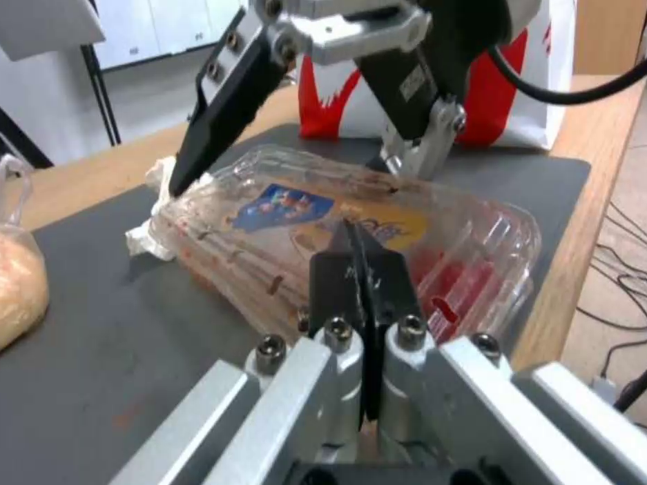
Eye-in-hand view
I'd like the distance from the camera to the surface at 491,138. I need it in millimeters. 314 millimeters.
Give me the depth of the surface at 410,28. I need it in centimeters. 11.0 centimeters.
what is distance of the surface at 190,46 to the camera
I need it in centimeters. 262.9 centimeters.
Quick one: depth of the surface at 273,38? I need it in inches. 4.0 inches.
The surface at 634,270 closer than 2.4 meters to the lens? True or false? True.
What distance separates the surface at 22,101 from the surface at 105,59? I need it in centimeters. 52.0 centimeters.
